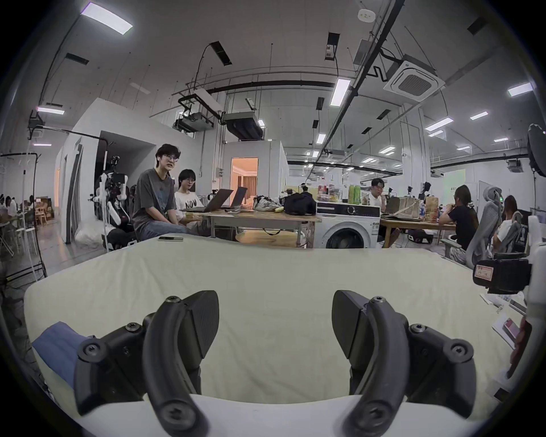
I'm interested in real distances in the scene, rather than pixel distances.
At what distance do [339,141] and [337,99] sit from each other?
5.230 metres

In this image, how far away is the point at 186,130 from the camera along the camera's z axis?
16.268 ft

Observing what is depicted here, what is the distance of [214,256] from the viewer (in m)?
0.727

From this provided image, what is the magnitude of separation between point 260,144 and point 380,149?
6.073 m

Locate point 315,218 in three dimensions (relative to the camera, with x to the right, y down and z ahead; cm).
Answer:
(29.4, -0.1, 109.5)

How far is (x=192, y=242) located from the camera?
0.906 meters

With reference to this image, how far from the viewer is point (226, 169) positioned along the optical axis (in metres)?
6.175

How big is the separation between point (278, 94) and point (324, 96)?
6.193 ft

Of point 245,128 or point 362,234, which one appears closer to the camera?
point 362,234

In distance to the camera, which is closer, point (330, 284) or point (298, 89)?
point (330, 284)

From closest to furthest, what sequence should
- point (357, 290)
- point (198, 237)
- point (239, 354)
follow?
point (239, 354) < point (357, 290) < point (198, 237)

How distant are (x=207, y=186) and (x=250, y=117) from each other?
114.91 inches

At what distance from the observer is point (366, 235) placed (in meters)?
1.236

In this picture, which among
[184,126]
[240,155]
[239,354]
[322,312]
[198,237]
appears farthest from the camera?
[240,155]

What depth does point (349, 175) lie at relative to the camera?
7.761m

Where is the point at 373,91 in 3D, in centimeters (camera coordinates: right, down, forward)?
(368.8, -470.9, 397.6)

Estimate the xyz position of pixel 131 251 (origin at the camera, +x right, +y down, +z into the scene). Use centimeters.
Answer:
(-70.0, 16.3, 59.2)

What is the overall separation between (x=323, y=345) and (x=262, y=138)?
6.935m

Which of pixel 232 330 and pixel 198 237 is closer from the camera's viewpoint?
pixel 232 330

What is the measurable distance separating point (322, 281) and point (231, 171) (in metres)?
6.305

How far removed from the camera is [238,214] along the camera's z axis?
3.642 ft

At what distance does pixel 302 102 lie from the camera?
580.7 cm

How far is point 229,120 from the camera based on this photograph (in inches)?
178.02
